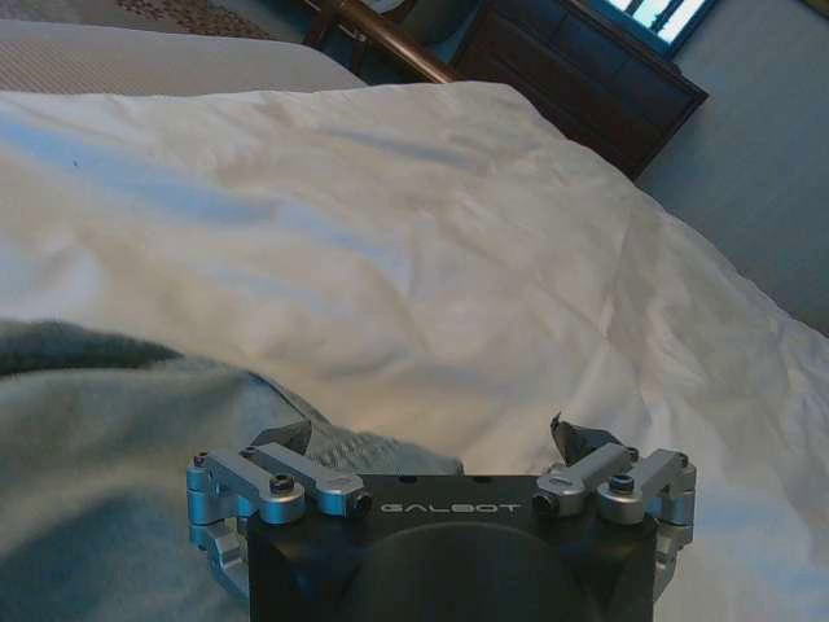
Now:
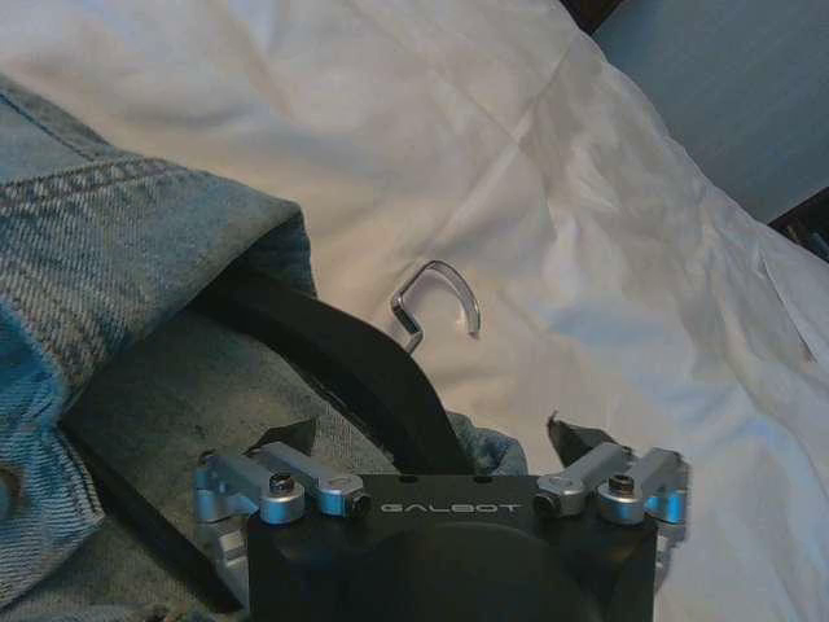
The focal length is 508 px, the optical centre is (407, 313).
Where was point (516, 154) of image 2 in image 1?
[607, 350]
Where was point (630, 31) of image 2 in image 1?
[678, 163]
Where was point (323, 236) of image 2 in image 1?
[464, 453]
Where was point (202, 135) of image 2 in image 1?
[373, 381]
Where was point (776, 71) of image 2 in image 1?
out of view
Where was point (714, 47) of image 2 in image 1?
[765, 171]
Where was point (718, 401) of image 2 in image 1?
out of view
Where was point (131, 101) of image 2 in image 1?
[327, 365]
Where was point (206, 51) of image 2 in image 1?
[369, 310]
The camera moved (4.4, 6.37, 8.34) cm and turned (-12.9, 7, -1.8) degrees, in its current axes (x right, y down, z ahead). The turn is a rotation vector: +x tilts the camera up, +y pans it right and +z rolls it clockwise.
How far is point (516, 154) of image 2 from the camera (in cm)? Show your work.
Match in image 1: (607, 350)
Lens distortion: small
Corrected for the turn = (607, 350) rotated by (12.9, -7, 1.8) degrees = (540, 241)
Disparity in y = 241 − 154 = 87 px
Pixels from centre = 241 − 313 = -72 px
Depth = (focal length × move down − pixels from centre × move ahead) ÷ disparity = (508 × 6.37 − (-72) × 8.34) ÷ 87 = (3235.96 − (-600.48)) ÷ 87 = 3836.44 ÷ 87 = 44.1 cm
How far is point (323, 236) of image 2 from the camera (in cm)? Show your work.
Match in image 1: (464, 453)
Lens distortion: small
Corrected for the turn = (464, 453) rotated by (12.9, -7, 1.8) degrees = (398, 335)
Disparity in y = 335 − 236 = 99 px
Pixels from centre = 335 − 313 = 22 px
Depth = (focal length × move down − pixels from centre × move ahead) ÷ disparity = (508 × 6.37 − 22 × 8.34) ÷ 99 = (3235.96 − 183.48) ÷ 99 = 3052.48 ÷ 99 = 30.8 cm
